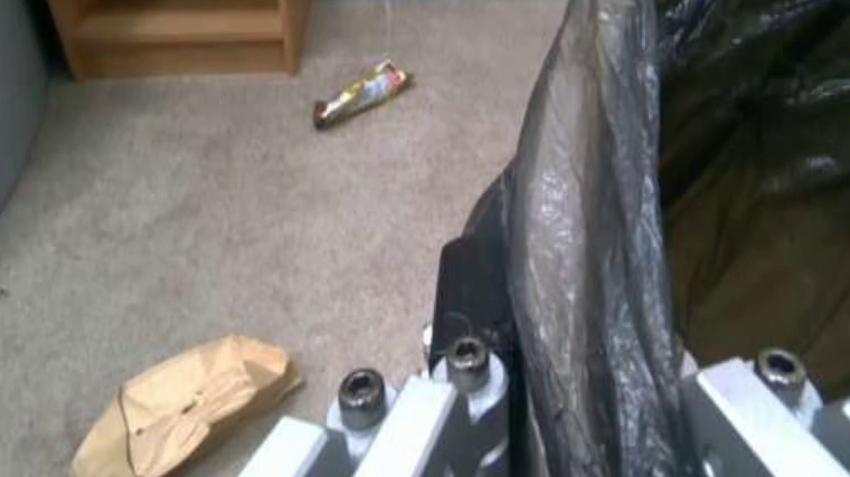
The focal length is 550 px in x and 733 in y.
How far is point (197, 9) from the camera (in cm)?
102.0
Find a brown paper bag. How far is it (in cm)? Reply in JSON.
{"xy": [187, 401], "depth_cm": 51.5}
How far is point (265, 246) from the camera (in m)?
0.723
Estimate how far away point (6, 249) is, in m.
0.678
